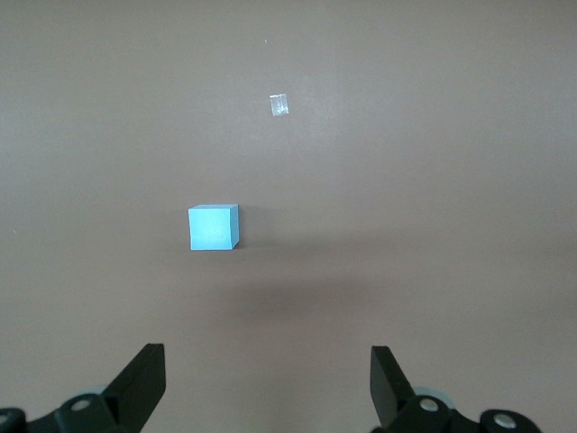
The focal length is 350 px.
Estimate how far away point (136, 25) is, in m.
0.507
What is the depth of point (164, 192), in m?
0.553
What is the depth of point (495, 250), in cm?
55.6
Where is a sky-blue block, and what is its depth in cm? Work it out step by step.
Location: (213, 221)
Edge pixels: (214, 204), (214, 249)
Size in the image = 249 - 204 = 45 px
Real size ≈ 6.5 cm
Distance = focal length · real size / size in the image = 350 · 6.5 / 45 = 50.6 cm
